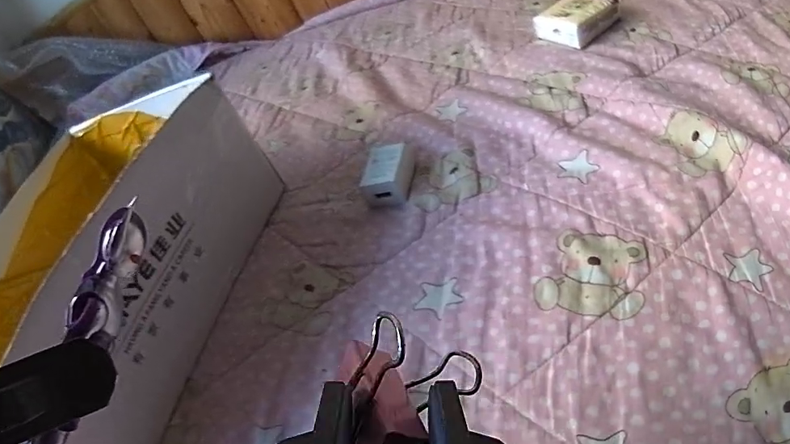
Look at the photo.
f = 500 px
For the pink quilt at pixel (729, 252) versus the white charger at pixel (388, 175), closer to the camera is the pink quilt.
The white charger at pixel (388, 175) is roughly 4cm across.
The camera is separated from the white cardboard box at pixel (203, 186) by 32cm.
